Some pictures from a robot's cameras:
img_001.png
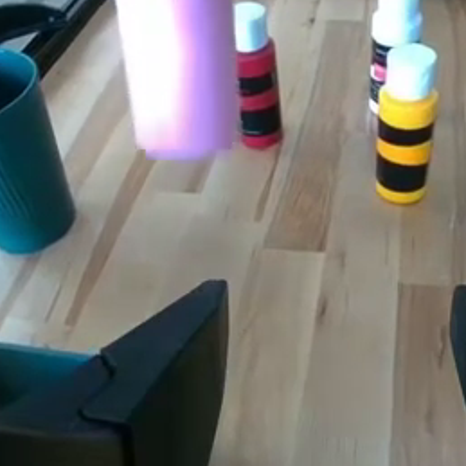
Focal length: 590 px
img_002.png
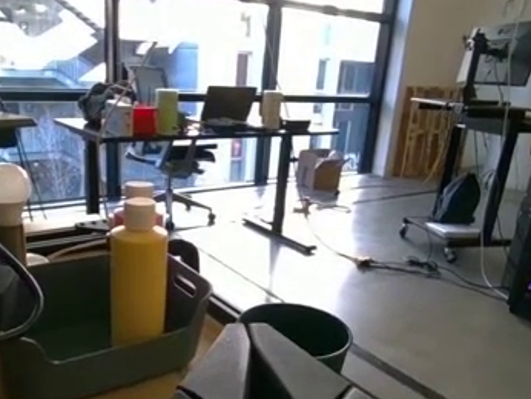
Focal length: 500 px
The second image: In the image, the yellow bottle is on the left.
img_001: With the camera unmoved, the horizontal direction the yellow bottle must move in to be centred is left.
